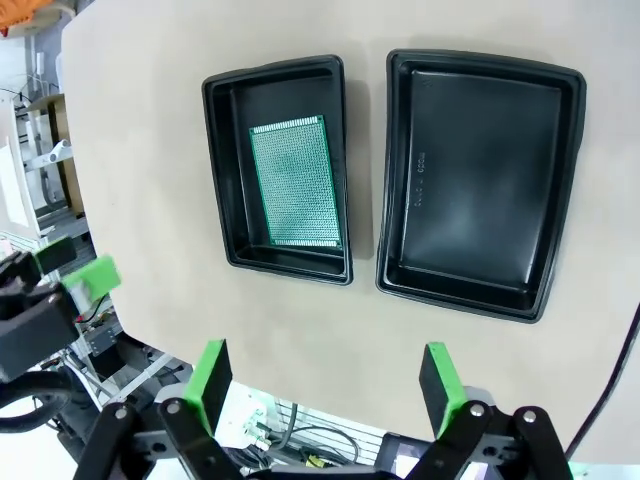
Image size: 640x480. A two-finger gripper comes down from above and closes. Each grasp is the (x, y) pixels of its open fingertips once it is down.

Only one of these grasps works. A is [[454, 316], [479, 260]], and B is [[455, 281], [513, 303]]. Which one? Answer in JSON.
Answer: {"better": "A", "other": "too_narrow"}

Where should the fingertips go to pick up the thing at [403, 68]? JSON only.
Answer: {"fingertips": [[536, 194], [574, 202]]}

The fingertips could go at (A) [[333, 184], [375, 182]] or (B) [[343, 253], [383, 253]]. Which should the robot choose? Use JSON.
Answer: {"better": "A", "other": "off_balance"}

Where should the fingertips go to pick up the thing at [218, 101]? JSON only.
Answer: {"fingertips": [[328, 162], [378, 172]]}

